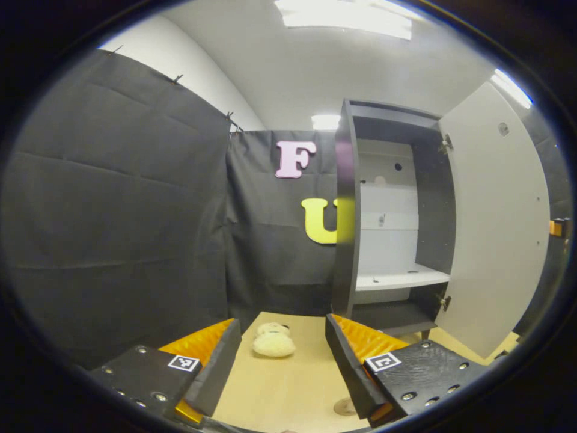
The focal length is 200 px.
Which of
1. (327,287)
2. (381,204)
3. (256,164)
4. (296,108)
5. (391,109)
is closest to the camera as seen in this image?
(391,109)

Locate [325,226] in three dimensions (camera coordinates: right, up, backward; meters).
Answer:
(0.226, -0.068, -1.153)

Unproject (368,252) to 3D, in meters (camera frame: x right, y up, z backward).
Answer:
(0.328, -0.165, -0.723)

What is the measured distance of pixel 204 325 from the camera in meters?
0.801

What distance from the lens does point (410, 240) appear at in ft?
2.322

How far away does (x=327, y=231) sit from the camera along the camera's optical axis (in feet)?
3.605

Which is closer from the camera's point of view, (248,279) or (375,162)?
(375,162)

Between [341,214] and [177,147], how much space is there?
33.59 inches

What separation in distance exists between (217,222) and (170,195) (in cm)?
36.0

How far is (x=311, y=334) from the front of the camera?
65.9cm

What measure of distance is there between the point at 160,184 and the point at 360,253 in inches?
36.06

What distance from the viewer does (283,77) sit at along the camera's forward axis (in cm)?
186.4

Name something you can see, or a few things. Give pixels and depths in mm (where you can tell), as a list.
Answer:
- coaster (344,407)
- table (284,391)
- dark cabinet (345,204)
- cream plush toy (273,344): 485 mm

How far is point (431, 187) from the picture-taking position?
596 mm

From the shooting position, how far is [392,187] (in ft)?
2.414

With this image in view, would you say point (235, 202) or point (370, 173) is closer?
point (370, 173)

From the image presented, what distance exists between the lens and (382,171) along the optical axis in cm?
74.6

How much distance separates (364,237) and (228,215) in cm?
78.5
